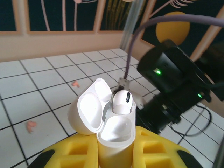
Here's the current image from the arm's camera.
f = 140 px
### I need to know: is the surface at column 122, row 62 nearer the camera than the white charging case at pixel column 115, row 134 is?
no

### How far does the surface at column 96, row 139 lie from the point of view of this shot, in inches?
2.8 in

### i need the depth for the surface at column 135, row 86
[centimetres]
62.1 cm

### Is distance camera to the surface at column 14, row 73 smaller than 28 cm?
no

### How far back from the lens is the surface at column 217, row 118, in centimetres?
59.0 cm

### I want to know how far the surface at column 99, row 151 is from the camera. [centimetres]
7.1 cm

